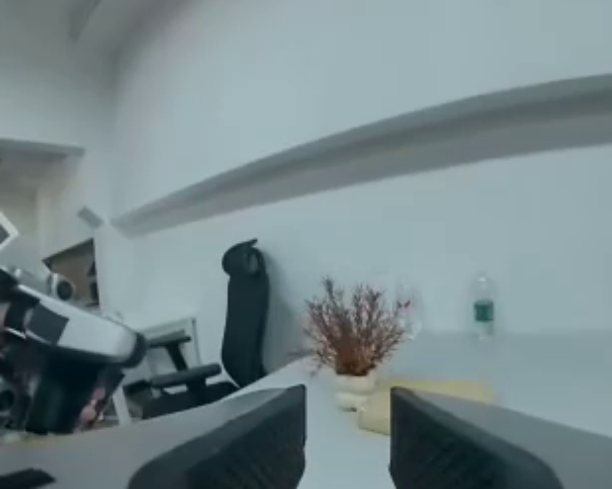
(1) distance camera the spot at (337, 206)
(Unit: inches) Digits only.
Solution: 46.3
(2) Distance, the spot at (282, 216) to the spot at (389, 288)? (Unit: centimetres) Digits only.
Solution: 58.2
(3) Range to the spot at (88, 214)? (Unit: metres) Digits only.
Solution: 2.368
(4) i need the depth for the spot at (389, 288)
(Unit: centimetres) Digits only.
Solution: 105.5
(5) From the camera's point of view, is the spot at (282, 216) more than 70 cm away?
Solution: Yes
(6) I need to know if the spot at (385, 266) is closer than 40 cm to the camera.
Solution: No
